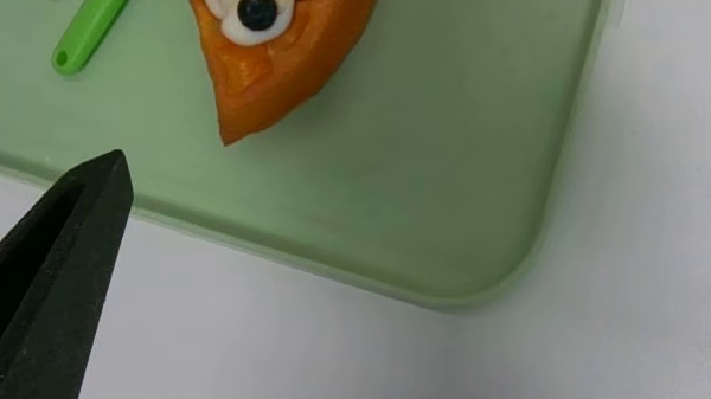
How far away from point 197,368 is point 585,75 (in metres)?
0.181

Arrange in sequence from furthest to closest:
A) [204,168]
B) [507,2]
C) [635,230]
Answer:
[204,168], [507,2], [635,230]

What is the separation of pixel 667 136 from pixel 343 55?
115mm

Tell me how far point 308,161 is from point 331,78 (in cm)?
3.3

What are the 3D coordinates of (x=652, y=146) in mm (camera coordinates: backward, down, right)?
(-258, -18, 100)

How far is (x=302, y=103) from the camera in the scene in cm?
29.7

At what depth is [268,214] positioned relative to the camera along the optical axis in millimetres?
296

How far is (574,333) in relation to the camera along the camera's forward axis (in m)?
0.259

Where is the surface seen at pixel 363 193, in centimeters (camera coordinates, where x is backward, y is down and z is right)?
(-28.6, -0.2, 0.3)

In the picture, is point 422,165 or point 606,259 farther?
point 422,165

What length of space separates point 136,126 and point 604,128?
0.604ft

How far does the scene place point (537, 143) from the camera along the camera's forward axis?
0.269 m

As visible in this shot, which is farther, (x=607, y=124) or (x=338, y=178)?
(x=338, y=178)

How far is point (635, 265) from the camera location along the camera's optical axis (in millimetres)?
255

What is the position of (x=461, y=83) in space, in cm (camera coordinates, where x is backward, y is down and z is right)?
(-27.9, -4.2, 3.8)

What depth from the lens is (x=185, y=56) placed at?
1.033 feet

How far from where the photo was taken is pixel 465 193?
0.901 feet

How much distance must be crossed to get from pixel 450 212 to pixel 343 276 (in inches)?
1.80

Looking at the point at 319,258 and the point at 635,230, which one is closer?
the point at 635,230

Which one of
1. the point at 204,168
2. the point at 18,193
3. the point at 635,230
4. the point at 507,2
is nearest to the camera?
the point at 635,230

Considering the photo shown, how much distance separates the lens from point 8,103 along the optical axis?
34.0 centimetres

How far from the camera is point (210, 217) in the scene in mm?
304

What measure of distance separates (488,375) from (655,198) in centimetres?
8.2
